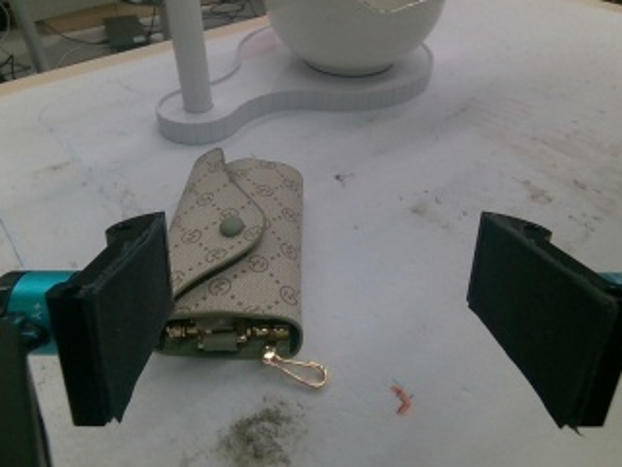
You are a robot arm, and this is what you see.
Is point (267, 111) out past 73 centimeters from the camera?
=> no
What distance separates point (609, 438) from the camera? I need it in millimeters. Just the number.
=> 154
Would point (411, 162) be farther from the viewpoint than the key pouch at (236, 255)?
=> yes
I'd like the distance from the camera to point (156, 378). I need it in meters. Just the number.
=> 0.156
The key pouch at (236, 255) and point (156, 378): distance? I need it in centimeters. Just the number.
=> 5.5
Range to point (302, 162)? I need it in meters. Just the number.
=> 0.269
